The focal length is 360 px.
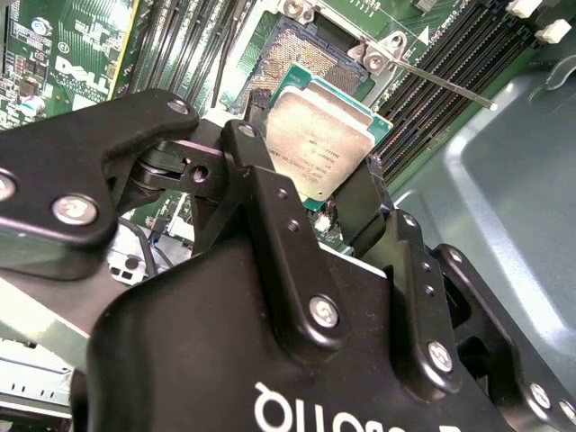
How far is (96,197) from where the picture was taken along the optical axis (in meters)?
0.065

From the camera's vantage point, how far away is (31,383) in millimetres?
247

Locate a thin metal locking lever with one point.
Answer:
[445, 83]

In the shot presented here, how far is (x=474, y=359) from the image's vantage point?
10.4 cm

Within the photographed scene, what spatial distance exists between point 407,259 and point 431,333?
26mm

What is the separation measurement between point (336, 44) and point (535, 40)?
0.093 m

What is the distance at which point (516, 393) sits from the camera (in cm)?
8.5

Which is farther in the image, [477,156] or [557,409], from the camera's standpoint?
[477,156]

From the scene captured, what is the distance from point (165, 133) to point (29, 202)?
0.045 meters

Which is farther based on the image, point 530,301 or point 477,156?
point 477,156

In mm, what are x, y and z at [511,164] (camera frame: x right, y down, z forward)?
(108, -24, 169)

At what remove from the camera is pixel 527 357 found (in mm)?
95

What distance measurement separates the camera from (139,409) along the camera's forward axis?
4.7 centimetres

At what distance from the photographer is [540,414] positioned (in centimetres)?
8.0

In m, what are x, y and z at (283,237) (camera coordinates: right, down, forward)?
(0.000, 0.005, 0.078)

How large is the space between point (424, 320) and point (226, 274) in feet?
0.151

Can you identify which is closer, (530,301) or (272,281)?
(272,281)

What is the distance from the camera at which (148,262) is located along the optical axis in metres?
0.234
